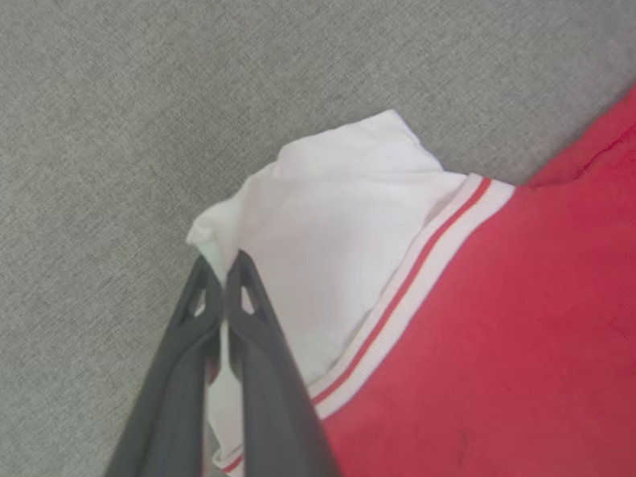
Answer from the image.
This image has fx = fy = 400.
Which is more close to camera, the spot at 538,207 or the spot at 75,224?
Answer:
spot at 75,224
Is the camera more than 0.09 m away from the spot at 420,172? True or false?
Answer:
true
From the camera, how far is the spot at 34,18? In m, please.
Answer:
0.157
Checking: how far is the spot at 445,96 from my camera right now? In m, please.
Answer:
0.179
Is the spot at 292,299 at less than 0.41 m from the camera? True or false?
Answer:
true
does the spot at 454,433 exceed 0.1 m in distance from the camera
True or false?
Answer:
true
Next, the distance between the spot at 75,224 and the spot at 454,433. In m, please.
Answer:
0.193
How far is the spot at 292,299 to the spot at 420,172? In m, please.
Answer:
0.078
